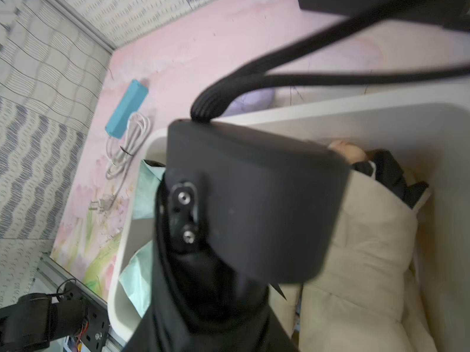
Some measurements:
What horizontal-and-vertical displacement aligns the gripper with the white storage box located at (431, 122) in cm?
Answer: 14.8 to the right; 5.6 up
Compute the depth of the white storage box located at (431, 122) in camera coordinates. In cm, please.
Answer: 13.0
